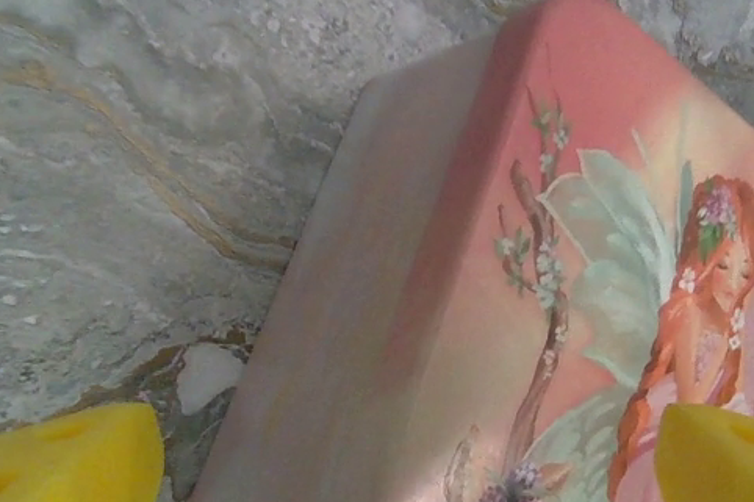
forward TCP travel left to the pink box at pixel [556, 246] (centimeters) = 3.7
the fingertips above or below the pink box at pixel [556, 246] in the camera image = below
